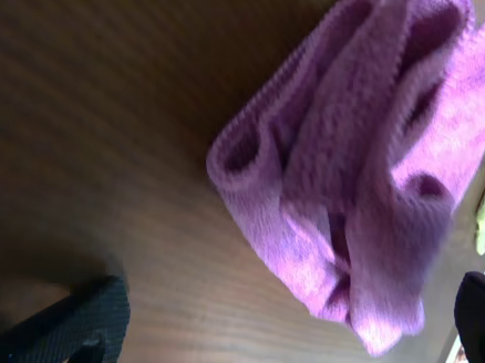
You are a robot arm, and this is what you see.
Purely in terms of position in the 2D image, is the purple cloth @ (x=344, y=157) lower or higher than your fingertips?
Higher.
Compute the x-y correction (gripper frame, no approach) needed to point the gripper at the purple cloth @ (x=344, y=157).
Right 17 millimetres / up 31 millimetres.
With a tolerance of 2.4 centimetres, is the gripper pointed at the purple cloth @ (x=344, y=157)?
No.
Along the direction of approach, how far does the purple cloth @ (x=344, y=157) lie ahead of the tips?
18 millimetres.
